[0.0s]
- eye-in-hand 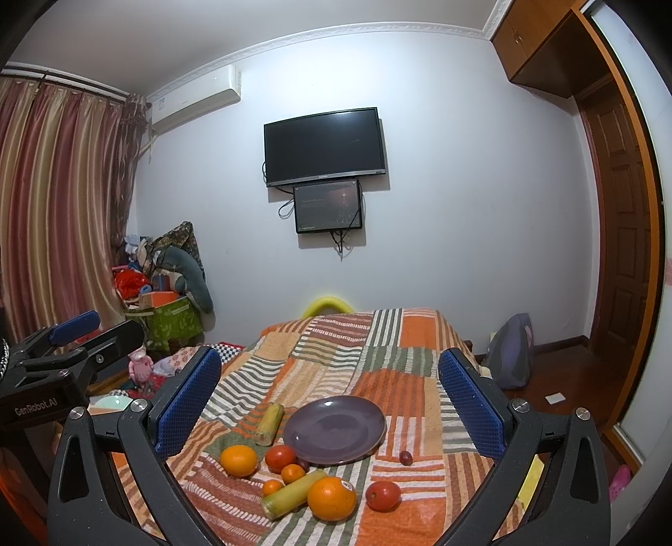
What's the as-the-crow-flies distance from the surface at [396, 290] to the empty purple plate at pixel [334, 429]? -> 1.20 m
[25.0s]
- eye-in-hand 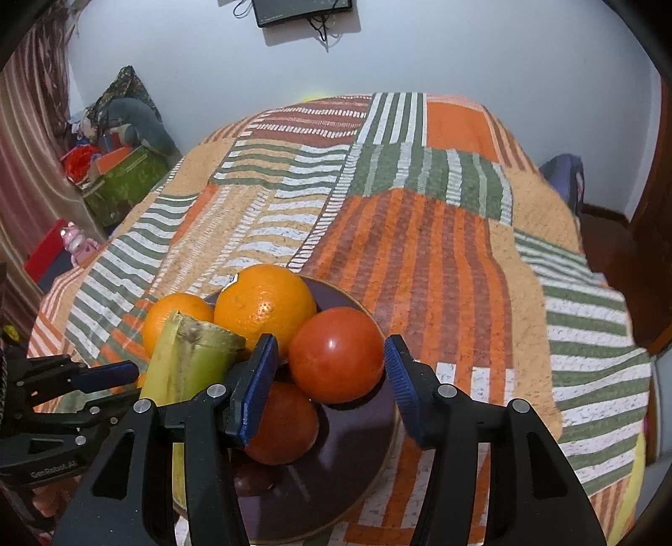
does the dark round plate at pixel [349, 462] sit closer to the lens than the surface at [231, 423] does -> no
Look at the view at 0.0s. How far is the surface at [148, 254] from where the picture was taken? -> 1.58 m
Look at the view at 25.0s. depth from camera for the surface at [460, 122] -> 0.34 m
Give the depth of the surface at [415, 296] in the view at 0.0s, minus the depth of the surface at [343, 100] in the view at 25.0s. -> 1.12 m
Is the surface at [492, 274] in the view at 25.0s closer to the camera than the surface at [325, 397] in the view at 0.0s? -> yes
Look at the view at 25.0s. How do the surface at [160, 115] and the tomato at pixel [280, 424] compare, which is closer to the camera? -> the tomato at pixel [280, 424]
